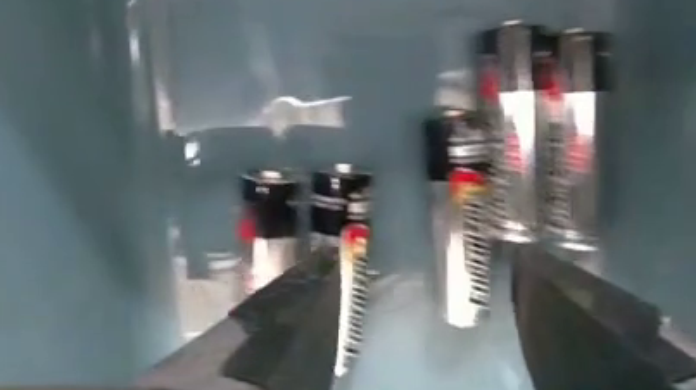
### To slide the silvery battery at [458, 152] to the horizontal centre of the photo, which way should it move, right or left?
left

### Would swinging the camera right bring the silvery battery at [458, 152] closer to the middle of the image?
yes

